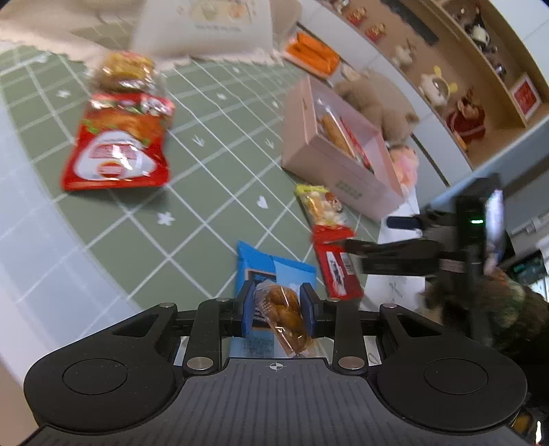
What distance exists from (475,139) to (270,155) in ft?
5.36

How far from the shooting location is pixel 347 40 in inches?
42.34

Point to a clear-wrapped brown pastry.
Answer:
(282, 310)

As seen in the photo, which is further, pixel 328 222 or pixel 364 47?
pixel 364 47

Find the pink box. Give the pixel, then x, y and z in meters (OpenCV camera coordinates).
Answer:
(343, 164), at (0.088, -0.081, 0.319)

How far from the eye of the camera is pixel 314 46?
1.794 ft

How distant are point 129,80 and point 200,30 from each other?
0.18 m

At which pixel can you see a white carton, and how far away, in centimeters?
(202, 27), 30.9 centimeters

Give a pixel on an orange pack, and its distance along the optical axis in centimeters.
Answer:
(312, 53), 56.3 centimeters

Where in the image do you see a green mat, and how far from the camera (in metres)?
[144,219], 0.192 metres

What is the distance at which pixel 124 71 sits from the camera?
20.4 centimetres

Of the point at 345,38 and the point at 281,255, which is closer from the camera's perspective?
the point at 281,255

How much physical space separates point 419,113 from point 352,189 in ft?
3.83

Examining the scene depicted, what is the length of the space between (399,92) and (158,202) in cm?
125.6

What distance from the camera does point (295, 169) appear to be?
0.33 m

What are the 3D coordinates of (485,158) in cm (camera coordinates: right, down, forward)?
(123.4, -40.7, 109.4)

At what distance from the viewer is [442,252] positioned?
0.19 meters

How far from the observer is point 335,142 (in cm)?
41.3

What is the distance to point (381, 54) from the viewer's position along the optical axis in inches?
41.08

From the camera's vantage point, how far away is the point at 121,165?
0.586ft

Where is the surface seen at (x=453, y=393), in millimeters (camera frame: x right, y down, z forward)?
(44, 41, 42)

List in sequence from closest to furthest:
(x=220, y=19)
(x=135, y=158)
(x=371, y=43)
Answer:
(x=135, y=158)
(x=220, y=19)
(x=371, y=43)

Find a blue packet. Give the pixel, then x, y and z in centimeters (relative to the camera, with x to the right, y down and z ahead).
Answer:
(274, 268), at (-0.1, 3.7, 23.2)
